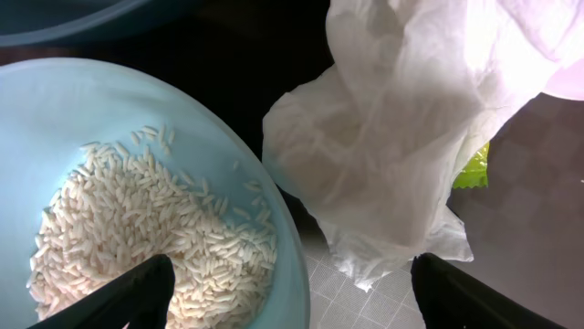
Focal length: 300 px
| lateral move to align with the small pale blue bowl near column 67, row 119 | 7 centimeters left |
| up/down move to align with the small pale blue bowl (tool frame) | 4 centimeters up |
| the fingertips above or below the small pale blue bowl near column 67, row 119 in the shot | below |
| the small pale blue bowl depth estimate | 10 centimeters |
